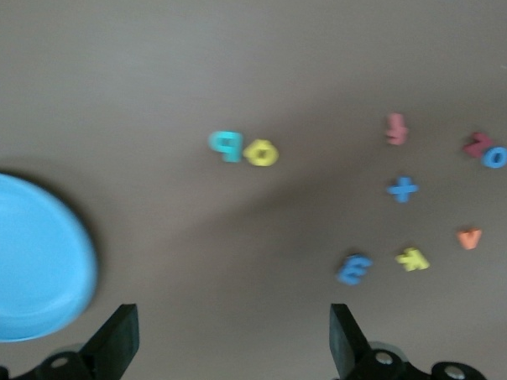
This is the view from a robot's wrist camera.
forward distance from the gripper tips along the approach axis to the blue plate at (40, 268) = 7.6 inches
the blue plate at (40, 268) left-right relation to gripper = left
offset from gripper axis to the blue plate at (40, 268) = left by 9.0 inches / down by 1.8 inches
